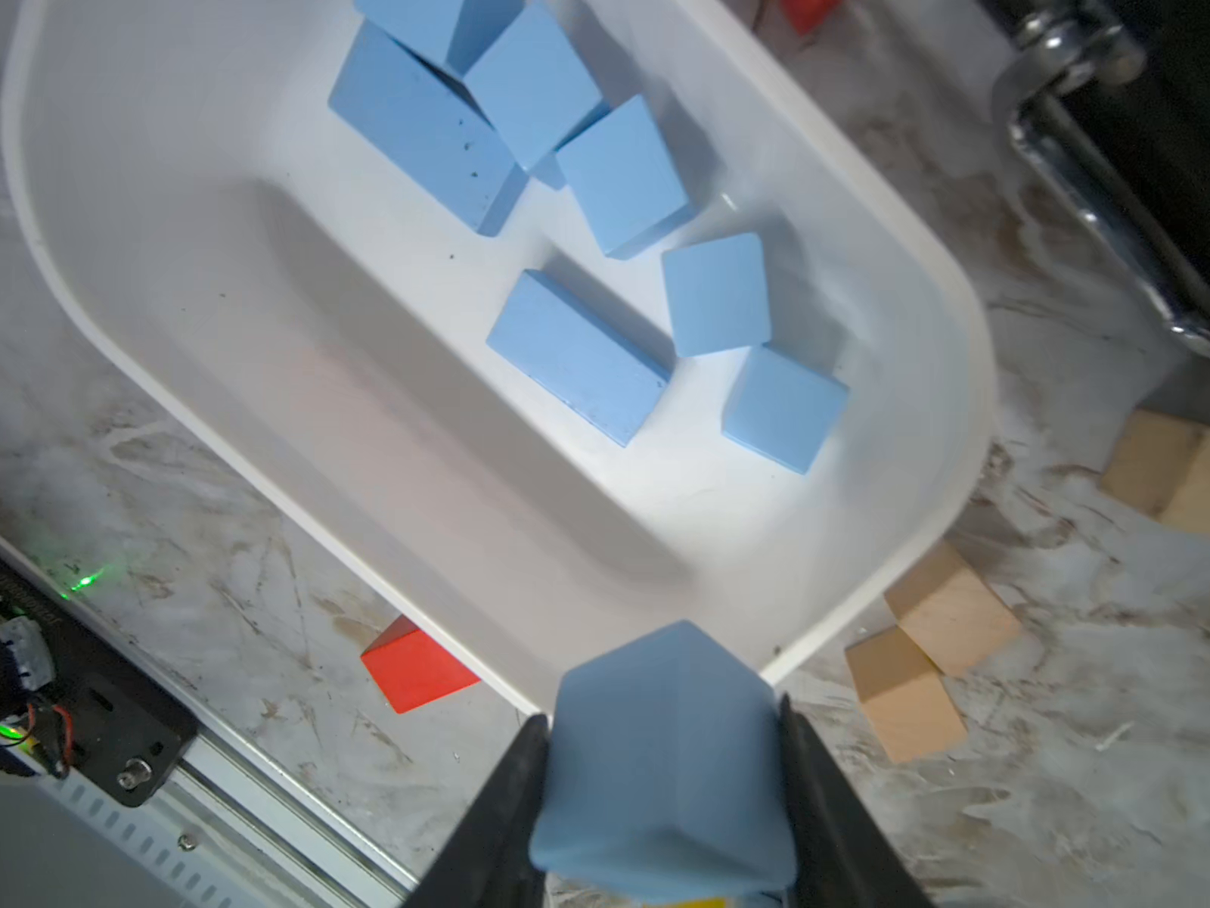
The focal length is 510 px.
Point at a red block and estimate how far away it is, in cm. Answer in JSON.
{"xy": [417, 673], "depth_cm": 20.3}
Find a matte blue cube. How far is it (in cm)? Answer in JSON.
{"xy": [665, 818], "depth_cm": 6.7}
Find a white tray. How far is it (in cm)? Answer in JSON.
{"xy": [286, 291], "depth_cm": 18.5}
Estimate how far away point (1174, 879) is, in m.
0.223
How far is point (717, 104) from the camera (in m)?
0.137
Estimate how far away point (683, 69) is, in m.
0.135
